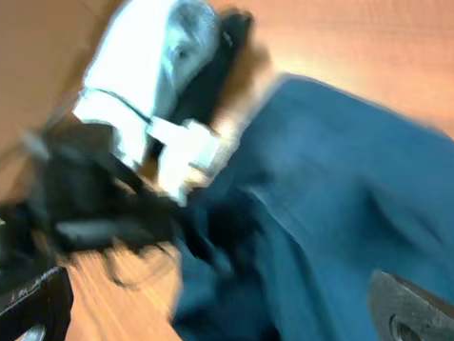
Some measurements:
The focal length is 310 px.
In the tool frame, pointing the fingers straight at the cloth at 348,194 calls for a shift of 119 millimetres to the right and 76 millimetres down.
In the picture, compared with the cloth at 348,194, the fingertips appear lower.
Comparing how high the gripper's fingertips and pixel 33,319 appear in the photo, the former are higher.
